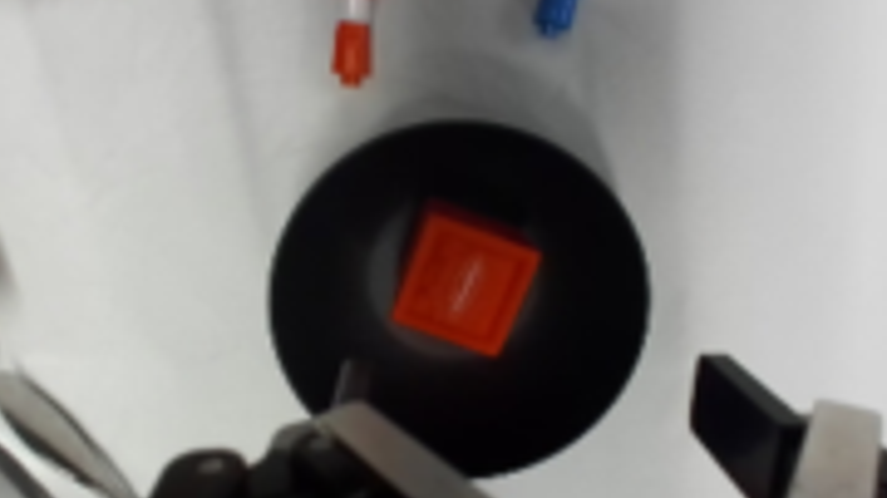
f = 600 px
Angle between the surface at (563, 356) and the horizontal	58°
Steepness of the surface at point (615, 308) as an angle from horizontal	64°
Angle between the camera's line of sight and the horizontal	78°
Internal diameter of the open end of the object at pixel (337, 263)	168 mm
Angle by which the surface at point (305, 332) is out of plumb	23°
